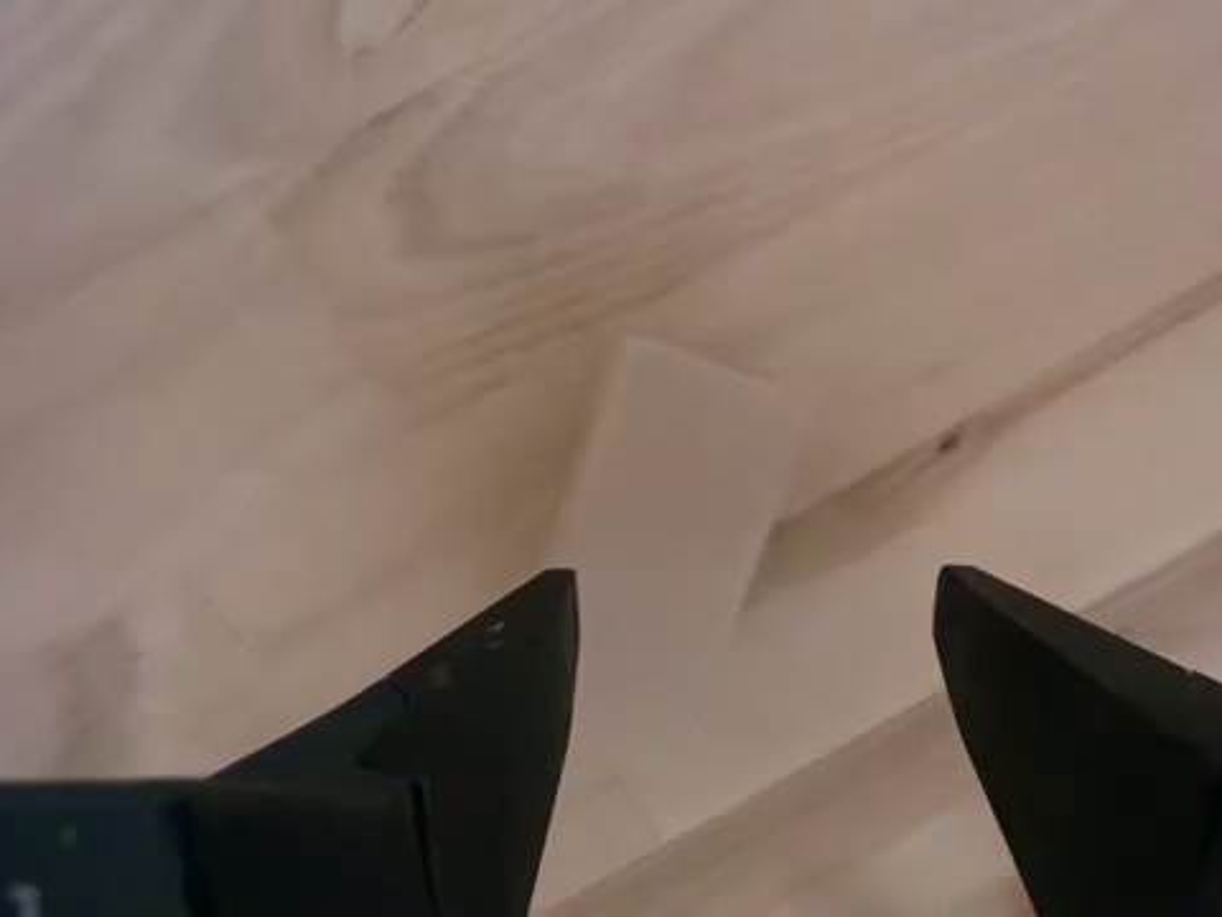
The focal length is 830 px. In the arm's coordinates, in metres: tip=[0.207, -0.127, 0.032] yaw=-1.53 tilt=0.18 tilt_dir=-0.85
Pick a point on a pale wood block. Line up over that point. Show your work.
Pale wood block: at (668, 497)
Going straight down, the gripper lands at: (695, 516)
Gap right in the image ≈ -0.005 m
Gap up in the image ≈ 0.004 m
Image right, in the arm's axes = (cos(yaw), sin(yaw)) = (cos(-1.53), sin(-1.53)) = (0.041, -0.999)
Image up, in the arm's axes = (-sin(yaw), cos(yaw)) = (0.999, 0.041)
Move = gap right × image right + gap up × image up = -0.005 × (0.041, -0.999) + 0.004 × (0.999, 0.041) = (0.004, 0.005) m
Goal = tip + move = (0.207, -0.127) + (0.004, 0.005) = (0.211, -0.122) m
Length of the move = √(0.004² + 0.005²) = 0.006 m
Lined up before moving (within 0.02 m)? 0.006 < 0.02, so yes
